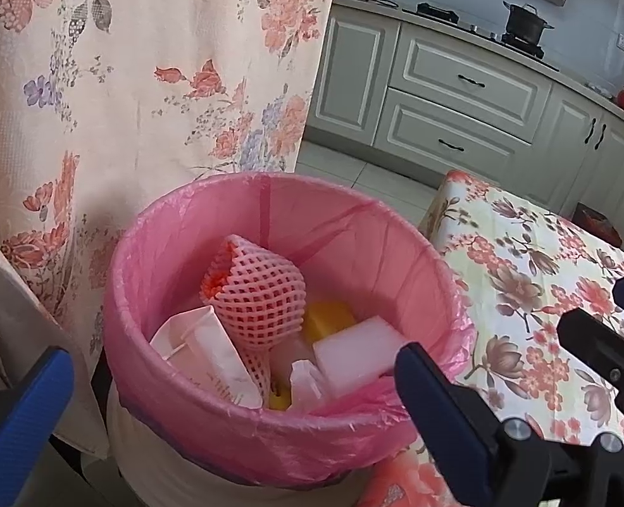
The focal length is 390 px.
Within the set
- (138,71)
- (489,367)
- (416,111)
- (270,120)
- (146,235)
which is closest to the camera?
(146,235)

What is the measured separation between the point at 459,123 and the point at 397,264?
1.591 metres

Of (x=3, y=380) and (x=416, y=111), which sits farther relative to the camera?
(x=416, y=111)

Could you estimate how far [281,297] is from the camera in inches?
13.40

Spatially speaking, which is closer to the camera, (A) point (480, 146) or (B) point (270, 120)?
(B) point (270, 120)

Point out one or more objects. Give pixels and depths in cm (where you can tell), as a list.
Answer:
- pink carton [204,350]: 27.3 cm
- floral curtain [109,13]: 23.1 cm
- pink liner [173,235]: 29.9 cm
- pink foam fruit net [257,297]
- white foam block [352,347]: 30.3 cm

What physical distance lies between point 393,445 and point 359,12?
1.790m

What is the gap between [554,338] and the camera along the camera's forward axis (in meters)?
0.365

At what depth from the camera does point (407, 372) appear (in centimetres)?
10.8

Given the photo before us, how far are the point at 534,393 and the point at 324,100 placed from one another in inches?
70.01

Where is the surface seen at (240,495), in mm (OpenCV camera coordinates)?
(-57, 231, 316)

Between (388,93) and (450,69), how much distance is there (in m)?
0.328

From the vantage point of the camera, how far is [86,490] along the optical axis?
0.472m

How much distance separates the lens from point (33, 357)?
0.229 metres

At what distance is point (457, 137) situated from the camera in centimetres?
170.4

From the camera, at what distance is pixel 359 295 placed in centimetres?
37.9

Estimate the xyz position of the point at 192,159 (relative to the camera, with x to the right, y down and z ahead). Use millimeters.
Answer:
(-136, -109, 425)

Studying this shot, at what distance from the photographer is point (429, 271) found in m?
0.296
